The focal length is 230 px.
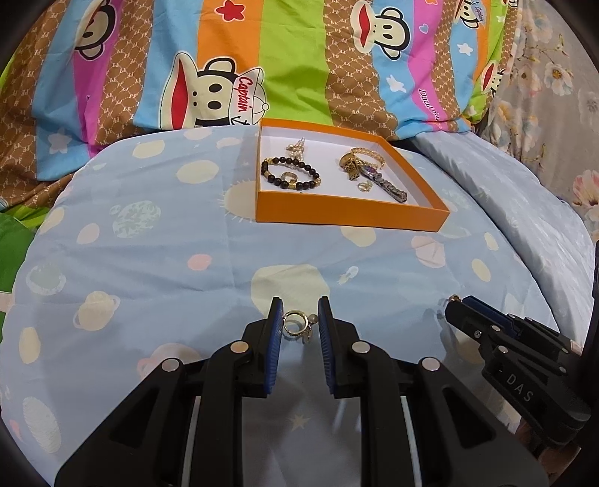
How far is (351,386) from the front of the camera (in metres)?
0.064

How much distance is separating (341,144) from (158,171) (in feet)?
0.926

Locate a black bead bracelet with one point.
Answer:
(288,172)

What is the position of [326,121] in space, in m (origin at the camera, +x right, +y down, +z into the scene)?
(0.058, -0.258, 0.440)

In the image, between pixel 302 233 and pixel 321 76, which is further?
pixel 321 76

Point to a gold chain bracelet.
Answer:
(370, 154)

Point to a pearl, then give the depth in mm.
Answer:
(295, 324), 142 mm

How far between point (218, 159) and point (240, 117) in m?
0.176

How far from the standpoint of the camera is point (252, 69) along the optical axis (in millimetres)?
357

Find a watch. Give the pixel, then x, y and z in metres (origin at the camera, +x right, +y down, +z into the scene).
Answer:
(389, 185), at (0.117, -0.075, 0.276)

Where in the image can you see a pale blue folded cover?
(524, 195)

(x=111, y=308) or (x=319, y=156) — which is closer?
(x=111, y=308)

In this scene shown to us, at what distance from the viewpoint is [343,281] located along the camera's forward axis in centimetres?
17.1

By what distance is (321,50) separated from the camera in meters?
0.376

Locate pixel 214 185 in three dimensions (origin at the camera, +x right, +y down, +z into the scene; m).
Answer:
(-0.088, -0.060, 0.225)

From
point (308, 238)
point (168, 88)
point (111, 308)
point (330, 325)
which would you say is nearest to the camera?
point (330, 325)

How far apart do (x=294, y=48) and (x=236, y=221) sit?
42.8cm

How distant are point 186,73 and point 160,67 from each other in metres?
0.076

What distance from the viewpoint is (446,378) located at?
0.178 feet

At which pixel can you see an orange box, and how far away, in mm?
(347, 213), 203 mm

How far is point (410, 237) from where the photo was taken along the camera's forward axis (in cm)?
22.2

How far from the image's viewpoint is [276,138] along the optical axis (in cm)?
33.2

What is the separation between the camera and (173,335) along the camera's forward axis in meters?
0.121
